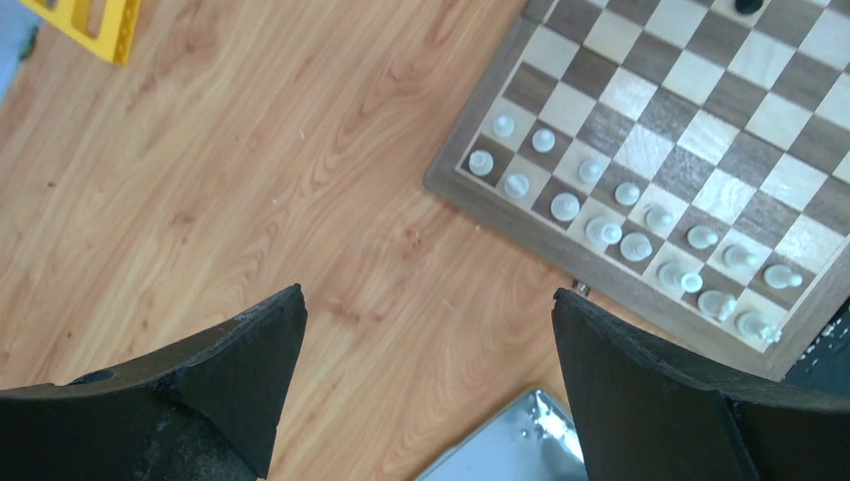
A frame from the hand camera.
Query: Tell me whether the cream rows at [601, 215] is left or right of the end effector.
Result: Right.
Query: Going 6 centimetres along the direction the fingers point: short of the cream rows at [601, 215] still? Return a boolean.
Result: True
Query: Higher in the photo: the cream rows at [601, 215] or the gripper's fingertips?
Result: The cream rows at [601, 215].
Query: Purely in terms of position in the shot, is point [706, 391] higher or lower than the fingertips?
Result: Lower.
